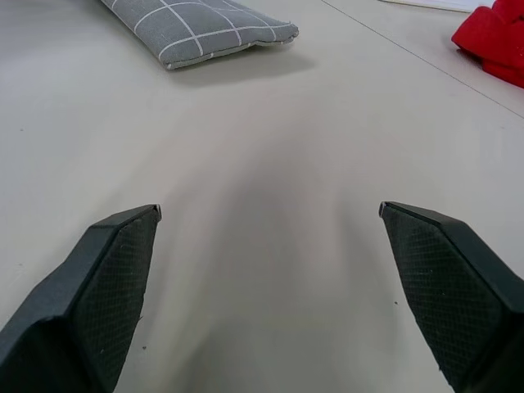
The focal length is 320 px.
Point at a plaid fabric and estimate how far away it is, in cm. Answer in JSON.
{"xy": [186, 32], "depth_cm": 20.5}
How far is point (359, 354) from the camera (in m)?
0.11
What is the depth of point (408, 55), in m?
0.34
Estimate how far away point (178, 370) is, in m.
0.10
